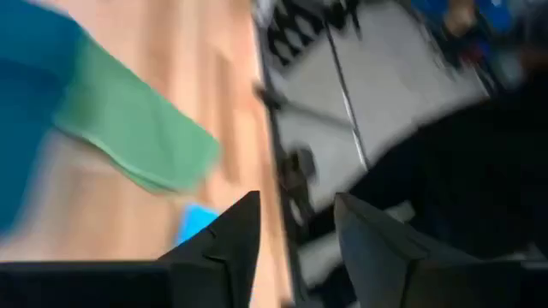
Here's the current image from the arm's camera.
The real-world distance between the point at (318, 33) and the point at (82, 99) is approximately 22.7 inches.
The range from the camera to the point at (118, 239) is 9.6 inches.
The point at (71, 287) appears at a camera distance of 1.4 inches.
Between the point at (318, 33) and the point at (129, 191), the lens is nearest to the point at (129, 191).
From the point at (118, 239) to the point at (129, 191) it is 1.8 inches.
